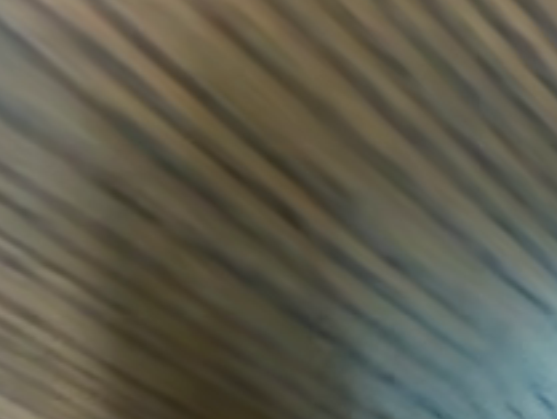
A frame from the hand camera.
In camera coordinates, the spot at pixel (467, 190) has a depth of 8 cm.
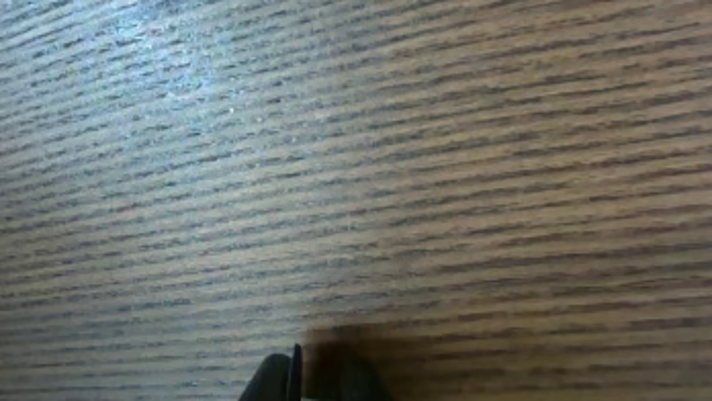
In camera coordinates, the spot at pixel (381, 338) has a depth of 10 cm.
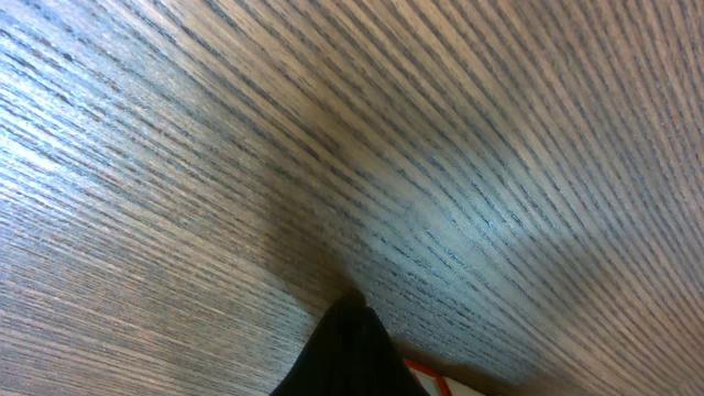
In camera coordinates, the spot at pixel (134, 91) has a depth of 6 cm.
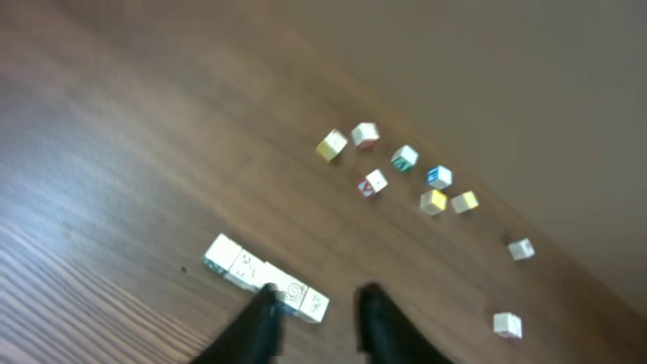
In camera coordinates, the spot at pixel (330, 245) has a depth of 46 cm.
